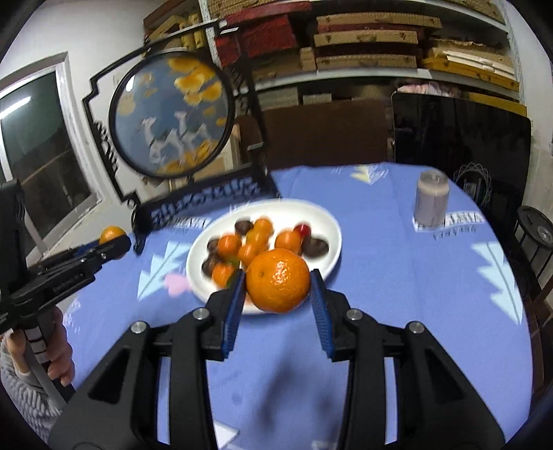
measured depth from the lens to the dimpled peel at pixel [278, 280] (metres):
0.108
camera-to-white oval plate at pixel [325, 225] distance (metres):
0.353
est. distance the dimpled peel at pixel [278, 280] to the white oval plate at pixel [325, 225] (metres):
0.259
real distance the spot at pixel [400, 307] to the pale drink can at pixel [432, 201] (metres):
0.186
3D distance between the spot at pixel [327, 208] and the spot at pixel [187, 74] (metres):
0.421
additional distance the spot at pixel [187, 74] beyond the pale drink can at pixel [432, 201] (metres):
0.060
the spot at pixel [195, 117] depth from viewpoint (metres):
0.399
